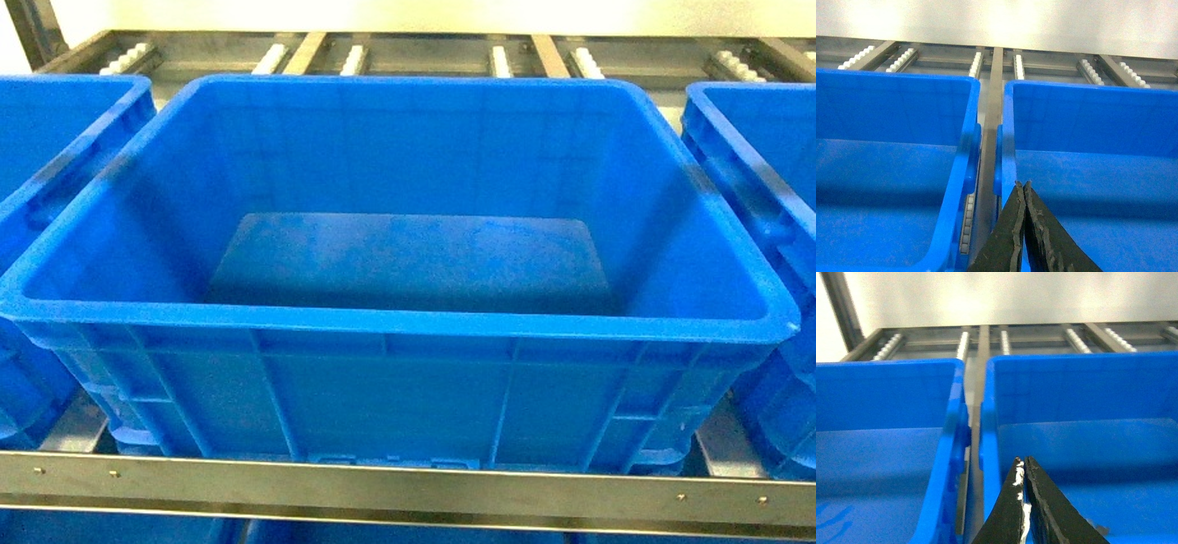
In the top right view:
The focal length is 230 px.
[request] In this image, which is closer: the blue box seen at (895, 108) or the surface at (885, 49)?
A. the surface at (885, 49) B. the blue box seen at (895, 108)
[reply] B.
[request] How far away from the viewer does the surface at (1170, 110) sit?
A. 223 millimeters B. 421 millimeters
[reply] B.
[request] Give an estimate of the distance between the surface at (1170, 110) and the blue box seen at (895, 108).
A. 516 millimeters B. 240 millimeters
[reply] A.
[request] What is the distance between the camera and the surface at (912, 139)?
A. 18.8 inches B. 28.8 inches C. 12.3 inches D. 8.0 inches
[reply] A.
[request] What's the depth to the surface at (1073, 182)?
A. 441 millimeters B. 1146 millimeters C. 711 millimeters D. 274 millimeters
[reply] A.
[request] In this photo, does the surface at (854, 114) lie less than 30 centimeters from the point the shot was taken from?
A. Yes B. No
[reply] B.
